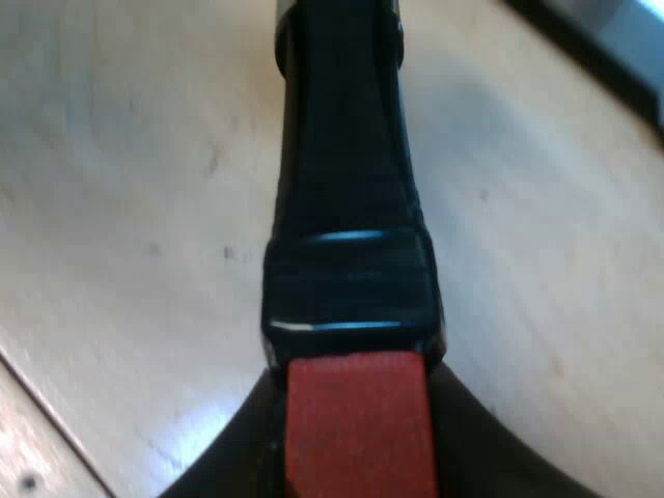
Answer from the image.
The estimated depth of the spot at column 53, row 439 from the camera is 21.6 cm.
In this photo, of the spot at column 49, row 438 and the spot at column 486, row 445, the more distant one is the spot at column 49, row 438.
Weighing the spot at column 545, row 200 against the spot at column 344, row 125 for camera distance, the nearer is the spot at column 344, row 125.
From the spot at column 49, row 438 to the spot at column 486, row 445 it is 18.5 cm.
As the crow flies, the spot at column 545, row 200 to the spot at column 501, row 72 is 6.6 cm.
The picture puts the spot at column 604, row 175 at a depth of 28.2 cm.
The picture puts the spot at column 501, row 72 at a depth of 29.4 cm.
As the crow flies, the spot at column 344, row 125 to the spot at column 53, row 439 is 16.8 cm.
